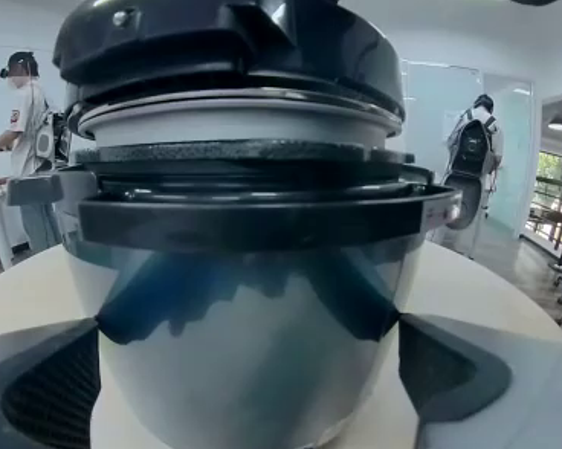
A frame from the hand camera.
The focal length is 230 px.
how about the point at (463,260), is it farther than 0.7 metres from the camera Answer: no
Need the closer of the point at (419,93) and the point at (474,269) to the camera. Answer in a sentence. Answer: Checking the point at (419,93) against the point at (474,269), the one with less depth is the point at (474,269).
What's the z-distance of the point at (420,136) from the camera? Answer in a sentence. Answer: Measured from the camera, the point at (420,136) is 3.12 metres away.
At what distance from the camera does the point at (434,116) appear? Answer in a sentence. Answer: By my estimate, the point at (434,116) is 2.95 metres from the camera.
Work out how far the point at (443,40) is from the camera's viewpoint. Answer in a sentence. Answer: From where the picture was taken, the point at (443,40) is about 2.53 metres away.
